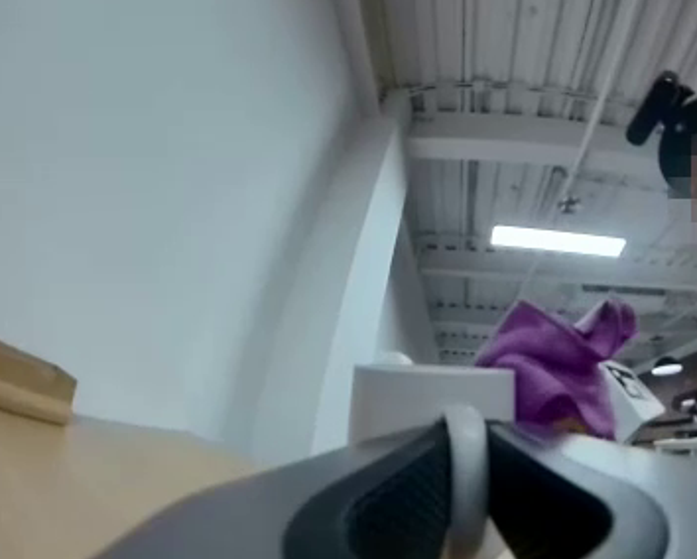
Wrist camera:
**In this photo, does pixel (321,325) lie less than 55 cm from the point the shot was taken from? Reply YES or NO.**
NO

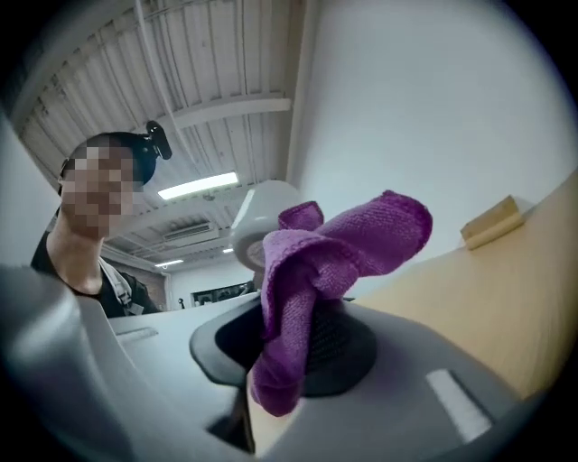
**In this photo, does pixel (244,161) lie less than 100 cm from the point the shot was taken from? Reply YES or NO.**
NO

